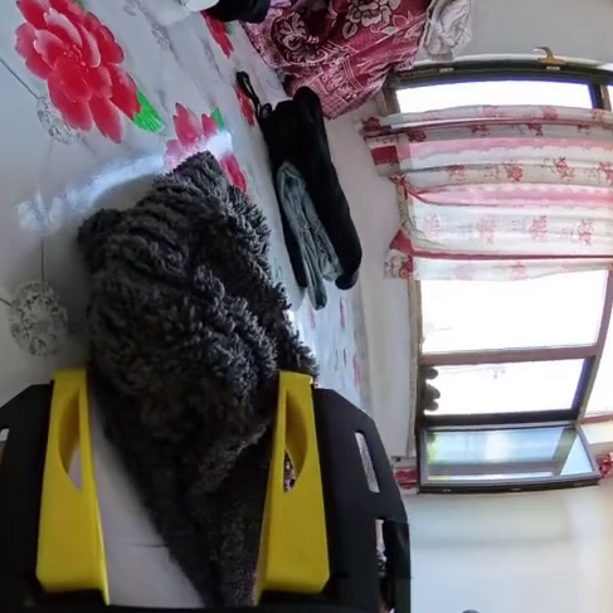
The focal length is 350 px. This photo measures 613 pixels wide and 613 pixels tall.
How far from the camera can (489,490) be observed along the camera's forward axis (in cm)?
234.3

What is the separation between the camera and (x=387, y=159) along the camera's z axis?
1.73m

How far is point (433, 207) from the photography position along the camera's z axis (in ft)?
5.95

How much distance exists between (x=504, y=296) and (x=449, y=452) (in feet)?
4.02

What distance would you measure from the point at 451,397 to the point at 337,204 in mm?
2293

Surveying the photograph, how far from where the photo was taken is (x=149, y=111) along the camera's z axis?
245mm

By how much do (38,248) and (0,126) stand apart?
0.204 ft

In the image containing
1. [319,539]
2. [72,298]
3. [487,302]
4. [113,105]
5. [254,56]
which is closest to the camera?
[319,539]

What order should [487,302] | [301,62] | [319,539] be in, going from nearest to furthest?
[319,539], [301,62], [487,302]

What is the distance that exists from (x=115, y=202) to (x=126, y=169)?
3.3 cm

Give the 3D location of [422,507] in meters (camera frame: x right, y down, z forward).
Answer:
(0.927, 1.373, 2.296)

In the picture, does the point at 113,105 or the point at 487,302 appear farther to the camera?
the point at 487,302

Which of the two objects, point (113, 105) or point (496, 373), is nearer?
point (113, 105)

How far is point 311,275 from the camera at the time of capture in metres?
0.69

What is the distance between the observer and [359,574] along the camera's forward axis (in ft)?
0.20

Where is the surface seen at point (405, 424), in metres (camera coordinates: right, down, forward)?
(0.726, 0.782, 2.399)

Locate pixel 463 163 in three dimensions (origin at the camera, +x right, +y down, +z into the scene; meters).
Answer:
(0.813, -0.714, 1.690)

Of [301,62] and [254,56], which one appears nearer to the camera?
[254,56]

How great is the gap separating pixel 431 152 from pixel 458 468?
2172mm

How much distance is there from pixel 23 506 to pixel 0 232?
11.5 centimetres

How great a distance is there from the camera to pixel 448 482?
7.744ft

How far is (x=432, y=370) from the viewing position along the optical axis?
8.140 ft

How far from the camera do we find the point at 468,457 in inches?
100.53
